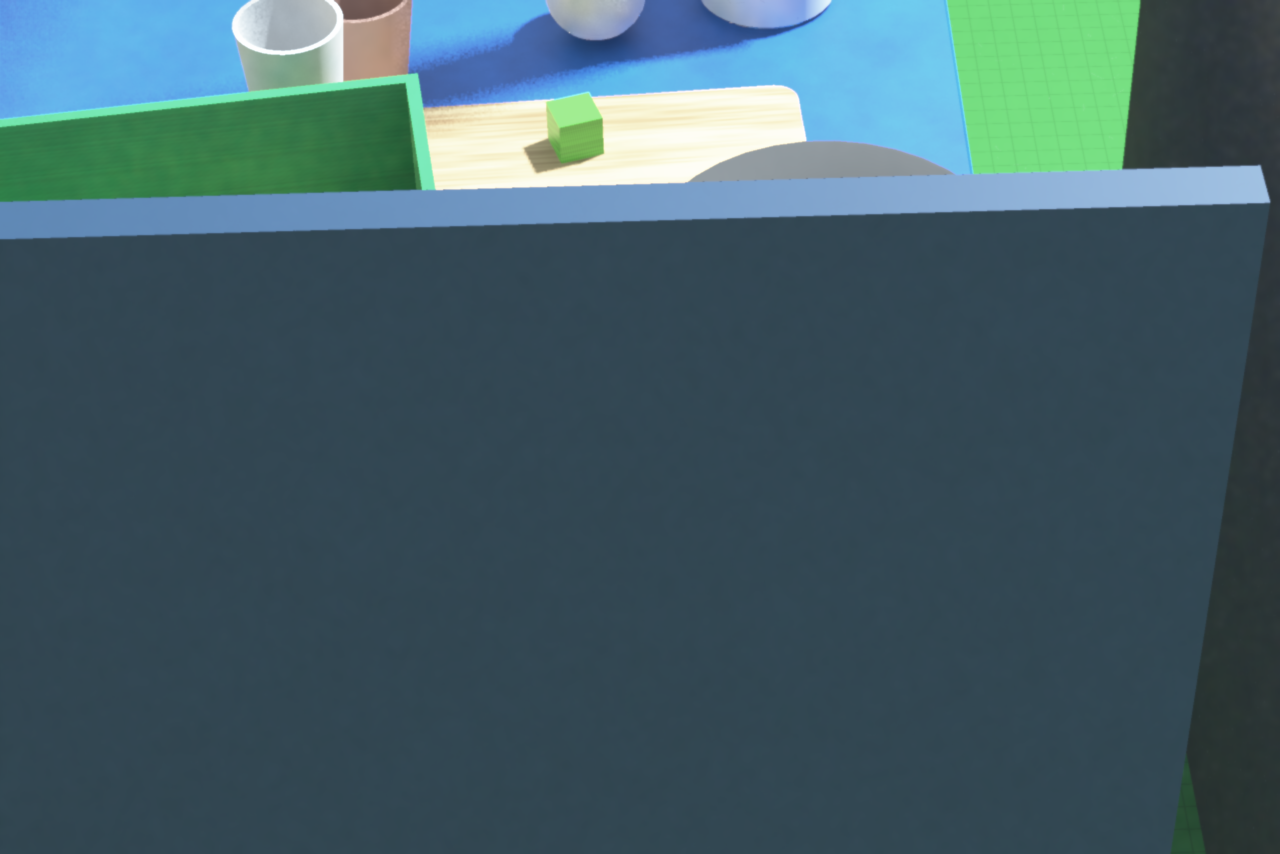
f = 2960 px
The cube @ (575, 127) is approximately 0.03 metres in width.
From where the picture was taken, the cube @ (575, 127) is about 1.83 metres away.
